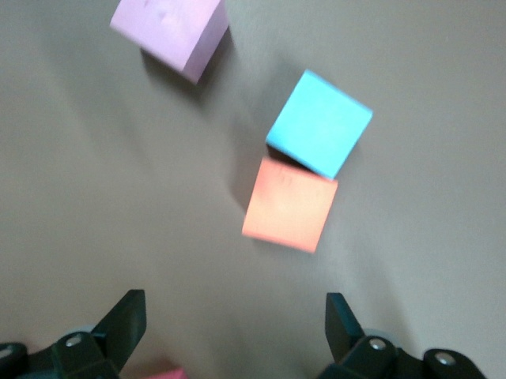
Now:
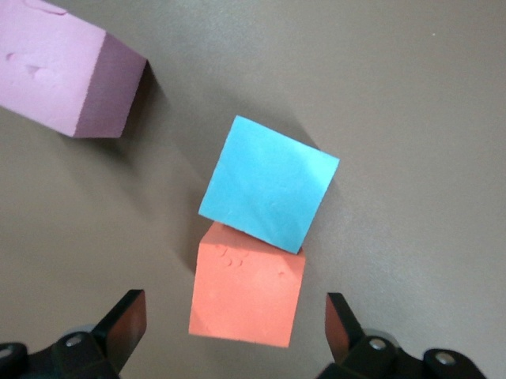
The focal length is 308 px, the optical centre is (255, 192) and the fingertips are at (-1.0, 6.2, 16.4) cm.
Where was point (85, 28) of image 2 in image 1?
out of view
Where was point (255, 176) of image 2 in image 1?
[312, 117]
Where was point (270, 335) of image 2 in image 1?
[303, 240]
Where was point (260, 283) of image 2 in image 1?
[302, 199]
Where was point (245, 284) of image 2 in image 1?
[291, 198]
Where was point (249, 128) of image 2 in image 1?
[313, 81]
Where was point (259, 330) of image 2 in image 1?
[296, 235]
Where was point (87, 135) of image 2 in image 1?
[187, 74]
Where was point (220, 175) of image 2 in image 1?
[288, 112]
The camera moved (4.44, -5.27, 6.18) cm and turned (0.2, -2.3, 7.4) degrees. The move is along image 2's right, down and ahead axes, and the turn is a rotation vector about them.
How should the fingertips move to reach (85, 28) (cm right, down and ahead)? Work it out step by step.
Match in image 1: out of view, so can't triangulate
Estimated depth ≈ 15.8 cm
Right of the camera ≈ -8.8 cm
Down from the camera ≈ -8.6 cm
From the fingertips = (right, down, depth) − fingertips = (-8.8, -8.6, 15.8) − (-1.0, 6.2, 16.4) = (-7.8, -14.8, -0.6) cm
Would the fingertips close on that exact spot? no
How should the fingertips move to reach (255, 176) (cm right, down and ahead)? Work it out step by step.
Match in image 1: (312, 117)
Lens distortion: small
With the camera's turn undone = (312, 117) rotated by (-0.2, 2.3, -7.4) degrees = (315, 110)
Shift in y = 110 − 176 = -66 px
Pixels from centre = 110 − 192 = -82 px
Depth = (focal length × move down − pixels from centre × move ahead) / shift = (308 × (-5.27) − (-82) × 6.18) / (-66) = (-1623.16 − (-506.76)) / (-66) = -1116.4 / (-66) = 16.9 cm
Right of the camera = (x − centre x) × depth / focal length = (255 − 255) × 16.9 / 308 = 0.0 cm
Down from the camera = (y − centre y) × depth / focal length = (176 − 192) × 16.9 / 308 = -0.9 cm
From the fingertips = (right, down, depth) − fingertips = (0.0, -0.9, 16.9) − (-1.0, 6.2, 16.4) = (1.0, -7.1, 0.5) cm
Would the fingertips close on that exact spot? no
